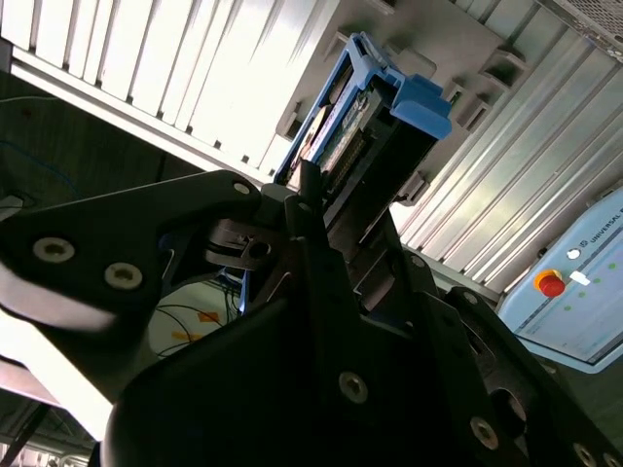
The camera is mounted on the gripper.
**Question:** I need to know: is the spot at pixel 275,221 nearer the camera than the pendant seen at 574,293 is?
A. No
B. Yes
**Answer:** B

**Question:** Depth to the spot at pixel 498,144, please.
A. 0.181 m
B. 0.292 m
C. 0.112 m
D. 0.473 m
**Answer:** D

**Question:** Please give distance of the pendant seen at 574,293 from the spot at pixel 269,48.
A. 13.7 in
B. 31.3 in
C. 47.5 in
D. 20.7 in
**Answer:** D

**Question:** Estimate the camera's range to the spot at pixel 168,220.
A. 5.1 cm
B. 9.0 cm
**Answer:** B

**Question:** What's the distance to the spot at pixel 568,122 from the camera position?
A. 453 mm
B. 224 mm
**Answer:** A

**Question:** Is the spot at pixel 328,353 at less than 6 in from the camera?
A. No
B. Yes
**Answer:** B

